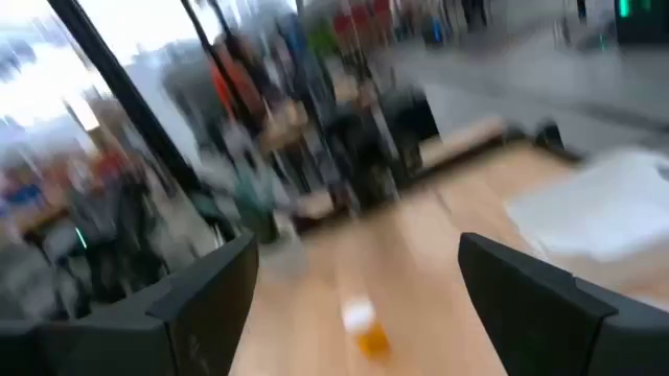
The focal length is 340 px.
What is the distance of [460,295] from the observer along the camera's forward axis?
1.587ft

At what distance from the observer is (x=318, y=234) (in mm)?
801

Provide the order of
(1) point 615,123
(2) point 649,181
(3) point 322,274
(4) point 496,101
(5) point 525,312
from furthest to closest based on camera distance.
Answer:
(4) point 496,101 > (1) point 615,123 > (3) point 322,274 > (2) point 649,181 > (5) point 525,312

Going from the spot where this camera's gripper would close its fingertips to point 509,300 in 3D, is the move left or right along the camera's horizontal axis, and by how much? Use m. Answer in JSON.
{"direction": "right", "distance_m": 0.034}

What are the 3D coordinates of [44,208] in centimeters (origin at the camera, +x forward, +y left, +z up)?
(266.6, 232.4, -15.3)

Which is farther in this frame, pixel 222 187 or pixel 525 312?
pixel 222 187

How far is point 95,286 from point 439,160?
2.41 meters

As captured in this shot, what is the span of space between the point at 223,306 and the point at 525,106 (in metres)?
2.81

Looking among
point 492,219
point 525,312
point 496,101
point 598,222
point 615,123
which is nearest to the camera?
point 525,312

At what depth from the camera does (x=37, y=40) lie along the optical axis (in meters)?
2.78

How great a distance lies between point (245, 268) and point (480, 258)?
0.221 feet

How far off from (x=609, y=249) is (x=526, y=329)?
0.40 meters

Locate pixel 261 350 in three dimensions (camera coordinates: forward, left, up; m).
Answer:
(0.560, 0.123, -0.269)

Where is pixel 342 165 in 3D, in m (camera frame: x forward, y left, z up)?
(0.608, -0.011, 0.042)

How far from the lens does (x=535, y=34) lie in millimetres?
3580

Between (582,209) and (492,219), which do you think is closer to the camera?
(582,209)

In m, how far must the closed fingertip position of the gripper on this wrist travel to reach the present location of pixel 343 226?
0.68

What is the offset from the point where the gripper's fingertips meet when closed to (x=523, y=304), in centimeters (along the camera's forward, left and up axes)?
(-2.9, -3.4, -0.9)

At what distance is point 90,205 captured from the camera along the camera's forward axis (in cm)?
252.3

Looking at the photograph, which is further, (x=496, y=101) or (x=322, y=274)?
(x=496, y=101)

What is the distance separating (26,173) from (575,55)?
470.7 cm

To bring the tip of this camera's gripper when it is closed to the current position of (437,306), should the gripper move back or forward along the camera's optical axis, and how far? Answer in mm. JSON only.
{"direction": "forward", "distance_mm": 376}

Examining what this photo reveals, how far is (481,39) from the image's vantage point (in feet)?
13.92

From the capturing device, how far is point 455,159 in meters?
0.80

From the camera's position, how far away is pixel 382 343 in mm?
461

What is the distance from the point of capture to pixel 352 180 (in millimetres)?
617

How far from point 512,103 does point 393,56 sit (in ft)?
5.99
